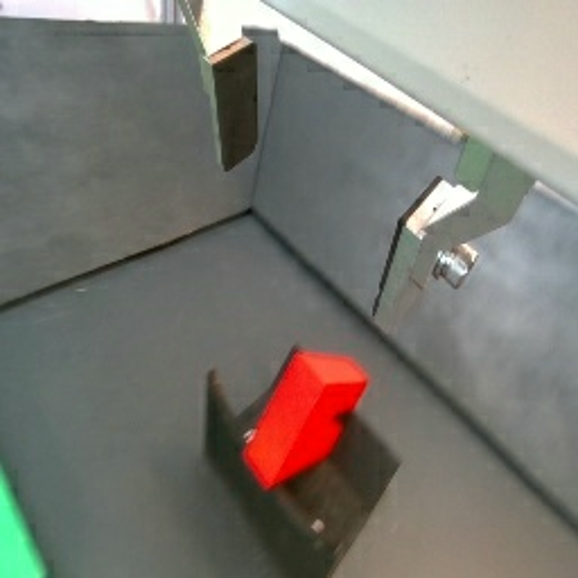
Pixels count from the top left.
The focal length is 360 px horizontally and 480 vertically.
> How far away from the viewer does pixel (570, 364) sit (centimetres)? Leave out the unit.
34.1
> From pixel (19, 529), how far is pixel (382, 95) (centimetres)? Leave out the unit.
51.4
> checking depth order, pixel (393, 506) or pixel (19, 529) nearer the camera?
pixel (19, 529)
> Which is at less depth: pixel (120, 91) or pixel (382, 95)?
pixel (120, 91)
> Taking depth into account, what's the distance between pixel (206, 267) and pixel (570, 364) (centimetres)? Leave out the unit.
39.5
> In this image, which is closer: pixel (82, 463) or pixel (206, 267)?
pixel (82, 463)
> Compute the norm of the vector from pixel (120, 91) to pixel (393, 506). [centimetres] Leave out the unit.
44.2
